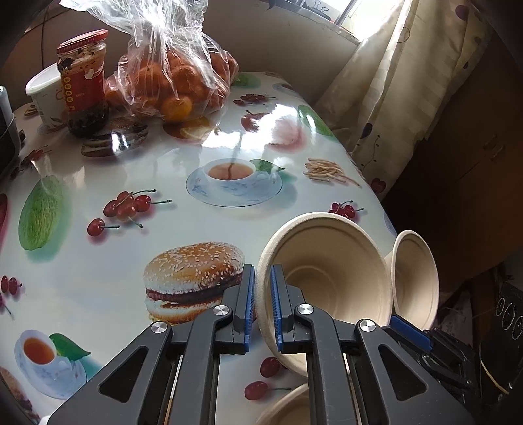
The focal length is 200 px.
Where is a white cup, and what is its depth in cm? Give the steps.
Position in the image: (238, 186)
Edge pixels: (206, 164), (261, 185)
Apparent size = √((261 - 206)² + (185 - 164)²) = 59 px
Real size ≈ 6.7 cm
Depth = focal length · real size / apparent size = 200 · 6.7 / 59 = 22.7 cm
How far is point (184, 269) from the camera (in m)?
0.15
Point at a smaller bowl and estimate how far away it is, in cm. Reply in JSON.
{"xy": [411, 266], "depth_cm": 21.3}
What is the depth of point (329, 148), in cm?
30.3
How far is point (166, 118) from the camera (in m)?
0.21
